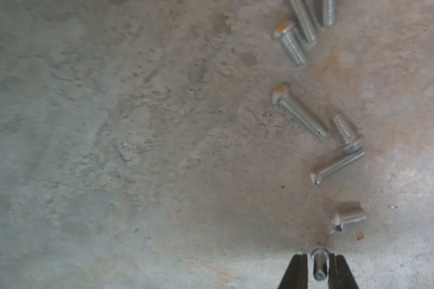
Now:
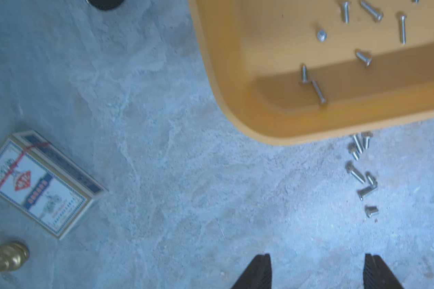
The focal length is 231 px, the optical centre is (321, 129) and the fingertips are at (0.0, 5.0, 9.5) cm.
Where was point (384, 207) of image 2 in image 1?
[383, 204]
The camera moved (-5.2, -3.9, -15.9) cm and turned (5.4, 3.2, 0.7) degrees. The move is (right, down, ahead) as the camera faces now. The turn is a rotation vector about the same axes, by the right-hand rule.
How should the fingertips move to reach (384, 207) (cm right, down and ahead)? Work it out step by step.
In image 1: (383, 204)
Lens distortion: small, but non-square pixels can throw off triangulation
Depth by eye ≈ 24.7 cm
Right of the camera ≈ 6.7 cm
Down from the camera ≈ 7.8 cm
From the fingertips = (right, down, depth) - fingertips = (6.7, 7.8, 24.7) - (0.0, 5.0, 9.5) = (6.7, 2.8, 15.2) cm
Between the fingers? no
